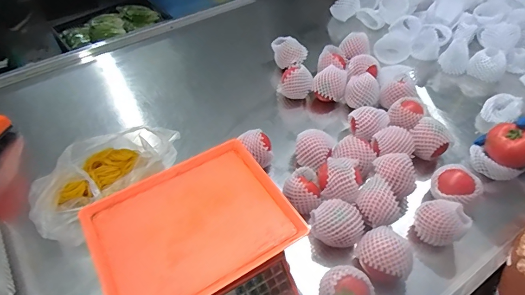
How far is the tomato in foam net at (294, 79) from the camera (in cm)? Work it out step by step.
Edges: (277, 85), (312, 85)
True size ~ 9.1 cm
Size in the image = 312 - 277 = 35 px
Focal length ~ 360 px
Distance from the camera = focal length * true size / size in the image = 360 * 9.1 / 35 = 93.6 cm
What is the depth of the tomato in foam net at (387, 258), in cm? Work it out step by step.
Edges: (354, 254), (413, 254)
True size ~ 10.1 cm
Size in the image = 413 - 354 = 59 px
Distance from the camera = focal length * true size / size in the image = 360 * 10.1 / 59 = 61.6 cm
